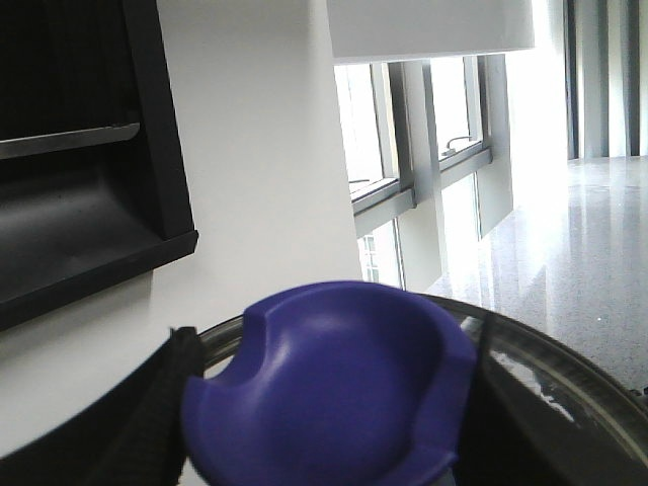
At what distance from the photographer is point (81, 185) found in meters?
0.429

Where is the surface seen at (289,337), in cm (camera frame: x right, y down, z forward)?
(-0.8, 2.6, 11.3)

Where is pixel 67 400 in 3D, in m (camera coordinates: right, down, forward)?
(-0.224, 0.155, 0.439)

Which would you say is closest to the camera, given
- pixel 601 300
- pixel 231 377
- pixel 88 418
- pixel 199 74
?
pixel 88 418

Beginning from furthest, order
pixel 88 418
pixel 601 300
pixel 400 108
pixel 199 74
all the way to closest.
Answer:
pixel 400 108 > pixel 601 300 > pixel 199 74 > pixel 88 418

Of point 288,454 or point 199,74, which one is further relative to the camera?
point 199,74

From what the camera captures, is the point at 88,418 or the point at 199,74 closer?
the point at 88,418

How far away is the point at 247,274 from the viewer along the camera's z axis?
2.055 feet

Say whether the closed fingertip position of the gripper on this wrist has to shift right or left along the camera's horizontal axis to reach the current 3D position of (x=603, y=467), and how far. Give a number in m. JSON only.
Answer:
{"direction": "right", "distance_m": 0.037}

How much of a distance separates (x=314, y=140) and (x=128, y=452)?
0.671 meters

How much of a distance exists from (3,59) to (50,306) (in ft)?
0.627

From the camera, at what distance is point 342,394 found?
10.4 centimetres

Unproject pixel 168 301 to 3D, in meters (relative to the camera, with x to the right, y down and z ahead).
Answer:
(-0.165, 0.083, 0.531)

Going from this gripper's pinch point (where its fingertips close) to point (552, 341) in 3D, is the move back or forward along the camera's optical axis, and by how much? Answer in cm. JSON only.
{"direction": "forward", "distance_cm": 5.3}

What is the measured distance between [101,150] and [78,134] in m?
0.060

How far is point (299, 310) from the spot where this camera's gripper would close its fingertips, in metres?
0.014

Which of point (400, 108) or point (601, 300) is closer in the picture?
point (601, 300)

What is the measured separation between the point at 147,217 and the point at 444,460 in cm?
40.4

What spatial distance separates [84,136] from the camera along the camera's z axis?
1.259 feet

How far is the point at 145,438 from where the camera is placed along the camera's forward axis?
0.253 ft

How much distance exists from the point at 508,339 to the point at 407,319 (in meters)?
0.077

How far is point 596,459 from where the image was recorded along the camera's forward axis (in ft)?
0.225

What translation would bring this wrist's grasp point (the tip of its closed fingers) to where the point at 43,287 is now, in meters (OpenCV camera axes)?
(-0.203, 0.013, 0.248)

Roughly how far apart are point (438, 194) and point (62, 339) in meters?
1.464

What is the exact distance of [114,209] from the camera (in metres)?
0.440

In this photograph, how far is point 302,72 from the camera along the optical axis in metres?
0.693

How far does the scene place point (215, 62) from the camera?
0.565 meters
